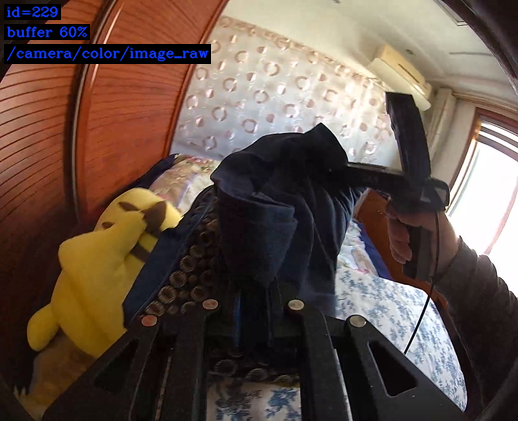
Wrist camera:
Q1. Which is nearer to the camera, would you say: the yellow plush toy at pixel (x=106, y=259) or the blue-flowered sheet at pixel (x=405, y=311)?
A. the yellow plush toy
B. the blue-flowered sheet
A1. A. the yellow plush toy

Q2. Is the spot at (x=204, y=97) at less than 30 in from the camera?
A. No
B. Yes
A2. A. No

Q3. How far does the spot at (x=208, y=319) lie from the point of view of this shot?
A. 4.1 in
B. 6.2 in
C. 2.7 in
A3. C. 2.7 in

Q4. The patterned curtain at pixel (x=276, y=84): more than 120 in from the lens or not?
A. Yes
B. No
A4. B. No

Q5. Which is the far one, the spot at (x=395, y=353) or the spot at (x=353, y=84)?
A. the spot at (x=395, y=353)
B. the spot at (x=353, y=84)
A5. B. the spot at (x=353, y=84)

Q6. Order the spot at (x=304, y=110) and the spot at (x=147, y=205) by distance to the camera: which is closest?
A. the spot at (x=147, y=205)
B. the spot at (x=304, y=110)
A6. A. the spot at (x=147, y=205)

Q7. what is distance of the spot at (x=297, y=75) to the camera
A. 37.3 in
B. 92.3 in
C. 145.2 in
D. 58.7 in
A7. D. 58.7 in

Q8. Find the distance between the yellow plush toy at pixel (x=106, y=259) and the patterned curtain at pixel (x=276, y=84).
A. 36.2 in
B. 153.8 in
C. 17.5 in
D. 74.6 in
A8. D. 74.6 in

